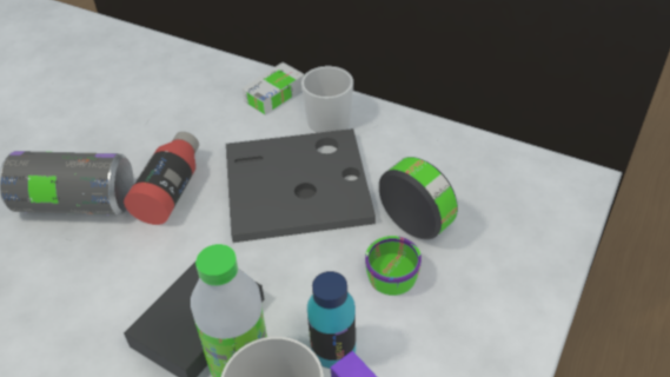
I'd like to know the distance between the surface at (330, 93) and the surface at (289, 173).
14.2 centimeters.
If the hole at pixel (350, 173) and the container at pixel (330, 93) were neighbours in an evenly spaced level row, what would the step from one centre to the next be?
11.2 centimeters.
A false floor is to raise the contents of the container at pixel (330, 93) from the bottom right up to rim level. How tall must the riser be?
5.5 centimeters.
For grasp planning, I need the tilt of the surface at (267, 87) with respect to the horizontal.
1 degree.
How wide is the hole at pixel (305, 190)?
2.5 centimeters.
